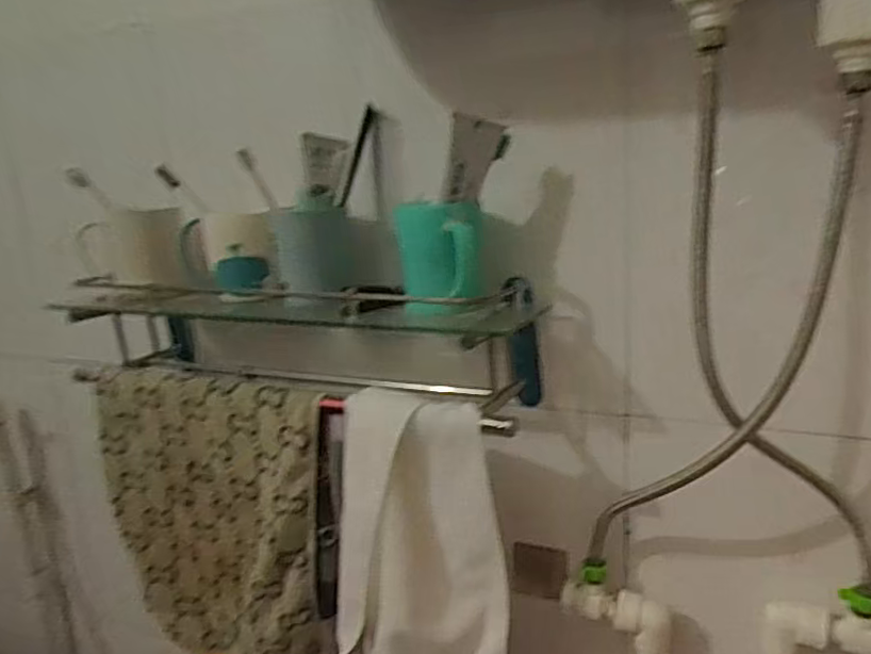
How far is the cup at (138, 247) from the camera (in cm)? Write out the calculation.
Edges: (76, 246), (181, 246)
Real span ≈ 12.6 cm
Span in the image = 181 − 76 = 105 px
Focal length ≈ 660 px
Distance = focal length × real span / span in the image = 660 × 12.6 / 105 = 79.2 cm
